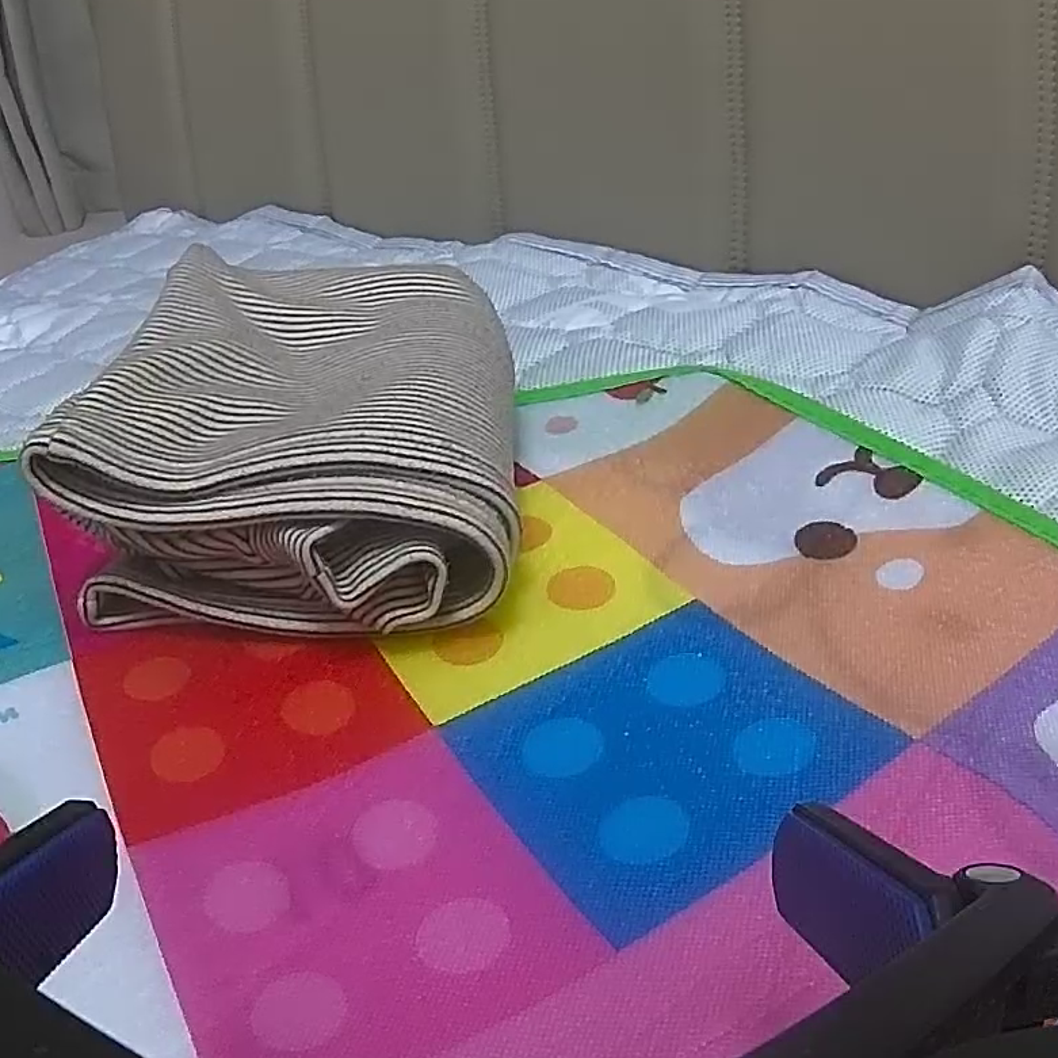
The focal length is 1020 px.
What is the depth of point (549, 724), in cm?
28.3
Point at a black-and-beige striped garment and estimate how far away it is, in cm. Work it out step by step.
Position in the image: (295, 446)
Edges: (32, 432), (513, 450)
Size in pixels = √((513 − 32)² + (450 − 432)²) = 481 px
Real size ≈ 15.5 cm
Depth = focal length × real size ÷ size in pixels = 1020 × 15.5 ÷ 481 = 32.9 cm
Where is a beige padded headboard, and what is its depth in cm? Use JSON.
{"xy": [920, 18], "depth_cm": 42.1}
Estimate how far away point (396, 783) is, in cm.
27.5
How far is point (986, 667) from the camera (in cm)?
25.5
